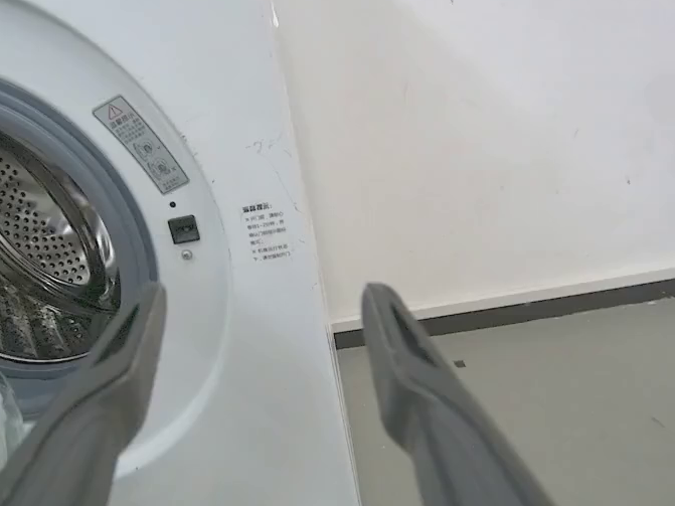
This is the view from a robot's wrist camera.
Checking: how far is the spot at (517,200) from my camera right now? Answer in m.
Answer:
The depth is 0.925 m.
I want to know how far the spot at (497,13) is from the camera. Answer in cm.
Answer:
Depth: 80.3 cm.
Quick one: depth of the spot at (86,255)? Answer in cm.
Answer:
Somewhere near 76.5 cm.
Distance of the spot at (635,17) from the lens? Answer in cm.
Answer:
I'd say 83.2 cm.
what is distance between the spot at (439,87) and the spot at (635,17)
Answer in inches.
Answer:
Looks like 12.1 in.
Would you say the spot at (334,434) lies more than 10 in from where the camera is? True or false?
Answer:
true
